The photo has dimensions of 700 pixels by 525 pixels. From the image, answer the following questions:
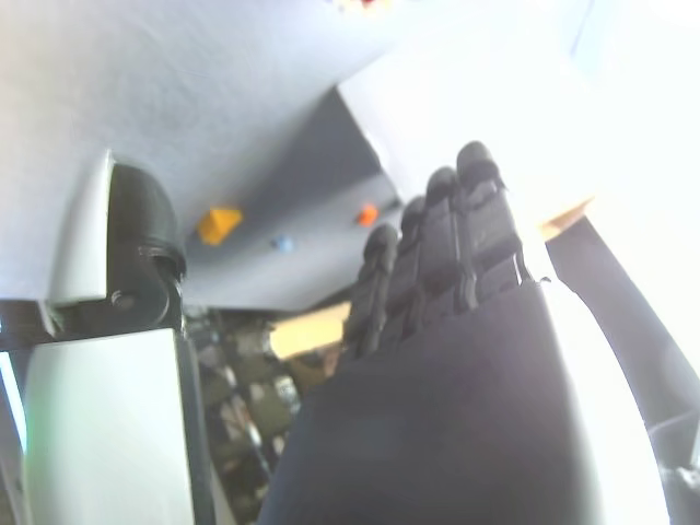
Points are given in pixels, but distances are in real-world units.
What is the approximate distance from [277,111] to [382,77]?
0.081 meters

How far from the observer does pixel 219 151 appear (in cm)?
27.8

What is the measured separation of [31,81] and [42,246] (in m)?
0.156

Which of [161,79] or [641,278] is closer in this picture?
[161,79]

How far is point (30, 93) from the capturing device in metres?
0.175

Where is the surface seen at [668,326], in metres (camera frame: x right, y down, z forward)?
(0.425, 0.068, 0.515)

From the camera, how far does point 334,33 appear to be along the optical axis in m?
0.230

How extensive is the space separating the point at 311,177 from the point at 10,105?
0.233m

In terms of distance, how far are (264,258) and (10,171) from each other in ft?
1.016

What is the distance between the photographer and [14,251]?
26.5 cm

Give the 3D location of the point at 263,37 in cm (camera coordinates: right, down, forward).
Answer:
(-6.5, -14.2, 21.0)

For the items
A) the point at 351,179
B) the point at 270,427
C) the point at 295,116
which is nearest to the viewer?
the point at 295,116

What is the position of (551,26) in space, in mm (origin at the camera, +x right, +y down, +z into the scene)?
(167, -237, 334)

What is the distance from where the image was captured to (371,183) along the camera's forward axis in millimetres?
450

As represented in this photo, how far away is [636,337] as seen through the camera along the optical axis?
0.552 metres

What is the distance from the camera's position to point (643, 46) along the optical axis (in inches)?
12.26

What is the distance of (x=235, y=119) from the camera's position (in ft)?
0.841

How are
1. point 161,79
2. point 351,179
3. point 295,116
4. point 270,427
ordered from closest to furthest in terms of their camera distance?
1. point 161,79
2. point 295,116
3. point 351,179
4. point 270,427

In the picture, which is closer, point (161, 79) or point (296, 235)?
point (161, 79)

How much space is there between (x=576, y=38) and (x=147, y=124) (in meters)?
0.417

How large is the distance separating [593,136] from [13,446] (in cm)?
65.4

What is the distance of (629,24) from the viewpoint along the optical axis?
310 mm

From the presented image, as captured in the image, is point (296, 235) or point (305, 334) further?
point (296, 235)
